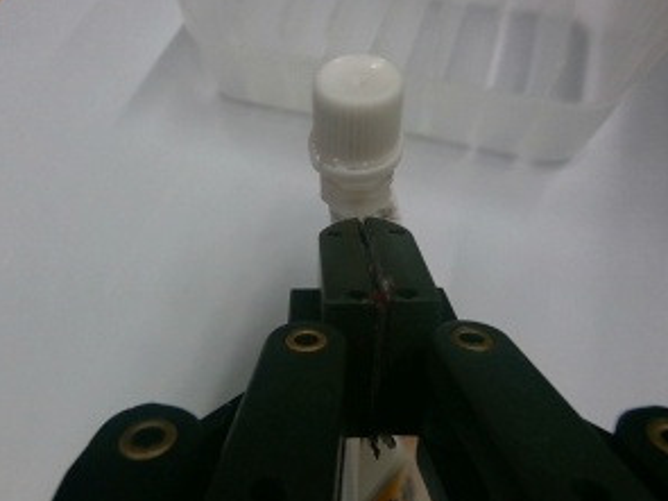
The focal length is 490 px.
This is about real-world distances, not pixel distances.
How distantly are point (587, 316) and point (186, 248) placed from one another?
7.66 inches

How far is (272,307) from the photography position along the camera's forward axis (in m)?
0.234

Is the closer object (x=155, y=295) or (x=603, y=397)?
(x=603, y=397)

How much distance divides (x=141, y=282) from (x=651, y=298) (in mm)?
241

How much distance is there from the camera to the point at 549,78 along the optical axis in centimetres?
29.3

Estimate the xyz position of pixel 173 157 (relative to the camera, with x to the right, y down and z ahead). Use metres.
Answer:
(-0.093, -0.054, 0.281)

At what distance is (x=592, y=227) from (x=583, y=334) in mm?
57

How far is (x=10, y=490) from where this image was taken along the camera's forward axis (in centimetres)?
20.1

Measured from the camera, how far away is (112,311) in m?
0.237

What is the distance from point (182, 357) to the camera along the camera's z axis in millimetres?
225

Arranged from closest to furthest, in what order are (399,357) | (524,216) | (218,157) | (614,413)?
(399,357) < (614,413) < (524,216) < (218,157)

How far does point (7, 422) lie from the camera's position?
0.214 metres

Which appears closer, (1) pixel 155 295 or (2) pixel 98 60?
(1) pixel 155 295

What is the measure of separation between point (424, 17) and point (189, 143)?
0.553 feet

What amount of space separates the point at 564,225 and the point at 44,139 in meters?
0.302

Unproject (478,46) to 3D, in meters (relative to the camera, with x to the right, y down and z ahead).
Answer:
(0.090, -0.127, 0.307)

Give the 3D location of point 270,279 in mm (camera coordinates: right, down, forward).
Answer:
(-31, 14, 241)

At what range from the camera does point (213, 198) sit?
0.874ft

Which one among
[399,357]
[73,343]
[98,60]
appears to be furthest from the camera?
[98,60]

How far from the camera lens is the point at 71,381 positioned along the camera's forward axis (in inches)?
8.73

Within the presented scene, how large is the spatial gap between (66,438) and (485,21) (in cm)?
33.1

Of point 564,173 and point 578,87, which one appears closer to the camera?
point 564,173

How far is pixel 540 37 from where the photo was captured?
30.7 centimetres
